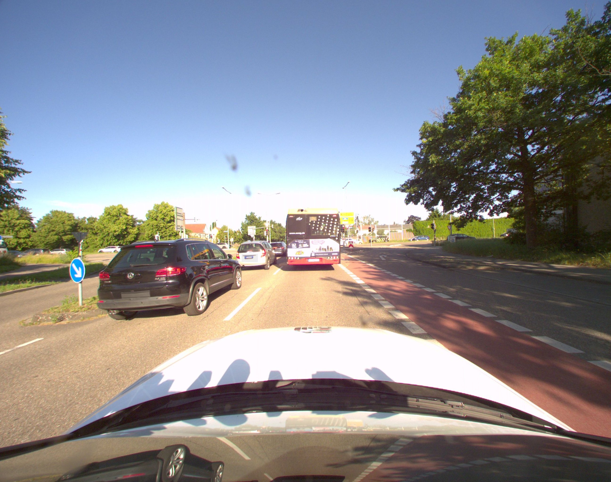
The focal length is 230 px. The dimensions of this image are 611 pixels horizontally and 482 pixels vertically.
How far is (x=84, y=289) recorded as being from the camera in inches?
359

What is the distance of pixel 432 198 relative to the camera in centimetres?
1593

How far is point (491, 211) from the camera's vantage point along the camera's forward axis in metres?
17.5

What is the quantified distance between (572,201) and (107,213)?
259 ft

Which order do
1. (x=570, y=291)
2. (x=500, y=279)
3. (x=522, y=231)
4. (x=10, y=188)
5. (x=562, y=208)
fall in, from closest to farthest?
(x=570, y=291)
(x=500, y=279)
(x=10, y=188)
(x=522, y=231)
(x=562, y=208)

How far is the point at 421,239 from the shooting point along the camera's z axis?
53.1 metres

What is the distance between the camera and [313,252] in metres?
10.7

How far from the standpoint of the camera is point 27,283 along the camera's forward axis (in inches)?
479

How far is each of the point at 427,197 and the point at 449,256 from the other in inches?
167

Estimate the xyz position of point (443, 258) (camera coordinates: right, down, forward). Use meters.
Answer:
(8.46, 1.16, 14.47)

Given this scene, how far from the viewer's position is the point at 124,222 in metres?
56.3

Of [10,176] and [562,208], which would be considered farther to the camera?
[562,208]

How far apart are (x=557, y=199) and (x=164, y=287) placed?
24.0 metres

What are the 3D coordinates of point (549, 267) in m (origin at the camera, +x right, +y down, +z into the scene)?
(9.83, 1.11, 9.37)

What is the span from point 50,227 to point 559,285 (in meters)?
84.1

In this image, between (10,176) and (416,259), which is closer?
(10,176)

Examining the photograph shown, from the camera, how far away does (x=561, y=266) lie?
929 centimetres

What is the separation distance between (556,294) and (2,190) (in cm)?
1883

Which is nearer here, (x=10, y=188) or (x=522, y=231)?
(x=10, y=188)

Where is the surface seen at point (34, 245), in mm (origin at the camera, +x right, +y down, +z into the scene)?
(-69204, 1508, 57524)

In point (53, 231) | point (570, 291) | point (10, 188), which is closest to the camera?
point (570, 291)

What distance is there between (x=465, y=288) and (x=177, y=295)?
25.4 feet

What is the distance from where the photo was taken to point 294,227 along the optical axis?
10.7m
